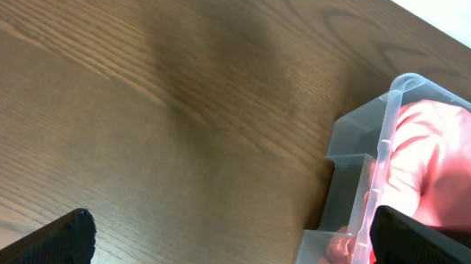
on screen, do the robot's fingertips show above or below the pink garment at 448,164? below
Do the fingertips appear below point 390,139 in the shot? yes
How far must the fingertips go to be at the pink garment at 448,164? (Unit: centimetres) 28.6
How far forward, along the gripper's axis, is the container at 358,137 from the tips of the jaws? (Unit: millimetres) 234
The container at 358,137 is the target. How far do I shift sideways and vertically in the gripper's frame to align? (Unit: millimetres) right 159, down 101
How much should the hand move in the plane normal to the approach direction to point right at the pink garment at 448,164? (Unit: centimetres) right 21.7, down 9.1
